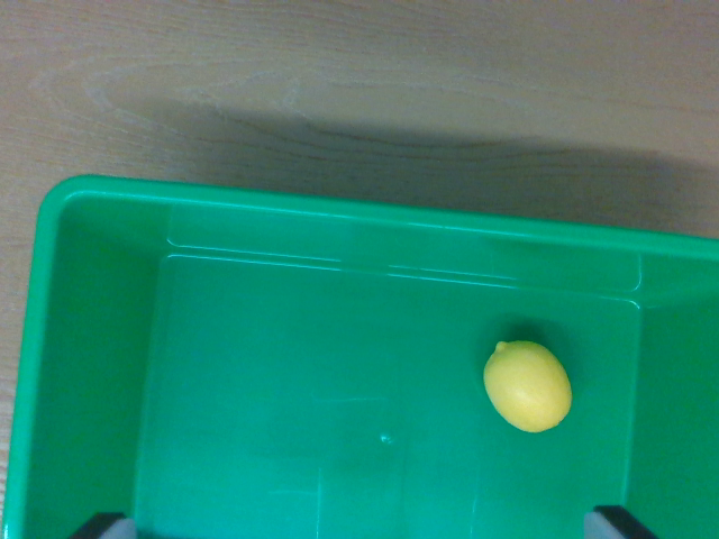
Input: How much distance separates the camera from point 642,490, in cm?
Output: It's about 47.3 cm away.
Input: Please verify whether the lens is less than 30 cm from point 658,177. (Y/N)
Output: N.
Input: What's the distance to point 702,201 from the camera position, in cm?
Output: I'd estimate 50.2 cm.
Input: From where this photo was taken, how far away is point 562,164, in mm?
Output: I'd estimate 499 mm.
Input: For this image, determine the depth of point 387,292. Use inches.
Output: 19.3 in.
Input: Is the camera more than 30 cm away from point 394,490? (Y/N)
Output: Y.
